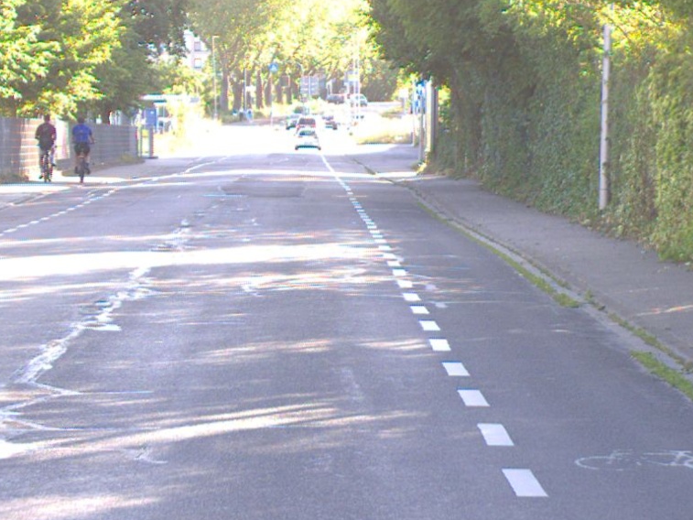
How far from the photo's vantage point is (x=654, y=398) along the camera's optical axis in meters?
16.4

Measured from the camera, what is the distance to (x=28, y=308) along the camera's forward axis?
23.1 meters

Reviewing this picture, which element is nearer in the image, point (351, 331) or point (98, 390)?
point (98, 390)

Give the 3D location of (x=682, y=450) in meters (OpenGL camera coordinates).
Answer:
(1.50, -0.85, -14.03)

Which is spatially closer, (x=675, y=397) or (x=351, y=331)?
(x=675, y=397)

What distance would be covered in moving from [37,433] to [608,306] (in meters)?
9.97

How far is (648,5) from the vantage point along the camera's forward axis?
40123 millimetres

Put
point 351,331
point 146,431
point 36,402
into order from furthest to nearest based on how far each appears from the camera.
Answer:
point 351,331, point 36,402, point 146,431

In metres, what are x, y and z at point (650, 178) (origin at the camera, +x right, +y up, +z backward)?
(4.02, 1.08, -41.46)

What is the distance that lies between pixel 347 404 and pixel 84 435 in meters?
1.79

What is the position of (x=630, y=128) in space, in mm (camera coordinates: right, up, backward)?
(4044, 1857, -44651)

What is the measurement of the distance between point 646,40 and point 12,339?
2350 centimetres

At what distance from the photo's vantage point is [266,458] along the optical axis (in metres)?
13.6

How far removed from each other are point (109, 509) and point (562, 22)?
41.7 metres

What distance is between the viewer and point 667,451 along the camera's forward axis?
1389 cm

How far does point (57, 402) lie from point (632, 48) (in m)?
30.9

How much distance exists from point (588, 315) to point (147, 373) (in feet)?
19.6

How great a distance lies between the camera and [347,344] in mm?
19544

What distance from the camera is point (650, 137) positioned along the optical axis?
4131 centimetres

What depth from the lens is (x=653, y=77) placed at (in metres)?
41.2

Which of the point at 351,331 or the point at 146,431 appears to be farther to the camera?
the point at 351,331

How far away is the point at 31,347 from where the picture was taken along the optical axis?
19.3 meters

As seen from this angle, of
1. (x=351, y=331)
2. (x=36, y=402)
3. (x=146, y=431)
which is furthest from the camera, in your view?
(x=351, y=331)
